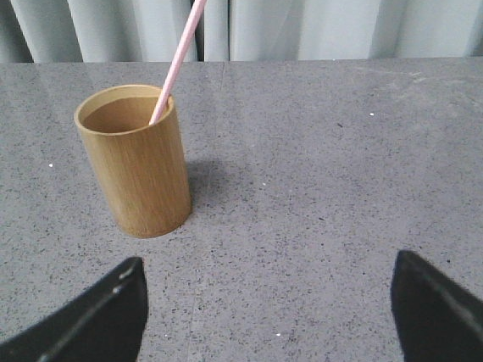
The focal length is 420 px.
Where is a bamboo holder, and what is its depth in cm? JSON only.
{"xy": [136, 159], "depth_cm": 34.6}
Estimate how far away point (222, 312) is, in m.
0.354
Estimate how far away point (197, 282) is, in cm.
37.5
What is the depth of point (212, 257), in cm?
39.6
